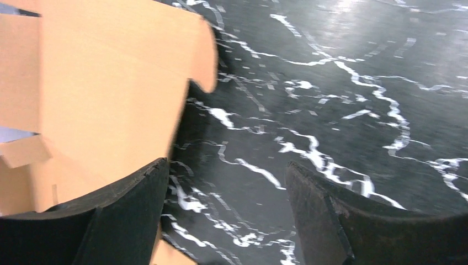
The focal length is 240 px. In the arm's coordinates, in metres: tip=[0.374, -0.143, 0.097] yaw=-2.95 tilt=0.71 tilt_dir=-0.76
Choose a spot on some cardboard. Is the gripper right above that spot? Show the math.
Cardboard: at (101, 60)
Spot straight below the gripper: (266, 129)
Error right in the picture ≈ -0.213 m
Error up in the picture ≈ 0.059 m
Picture right, in the arm's axes = (cos(yaw), sin(yaw)) = (cos(-2.95), sin(-2.95)) = (-0.982, -0.190)
Picture up, in the arm's axes = (-sin(yaw), cos(yaw)) = (0.190, -0.982)
Move = error right * picture right + error up * picture up = -0.213 * (-0.982, -0.190) + 0.059 * (0.190, -0.982) = (0.220, -0.017) m
Target = tip + move = (0.374, -0.143) + (0.220, -0.017) = (0.594, -0.160) m
Distance to move = sqrt(0.220^2 + (-0.017)^2) = 0.221 m
Lined up (within 0.02 m)? 0.221 >= 0.02, so no
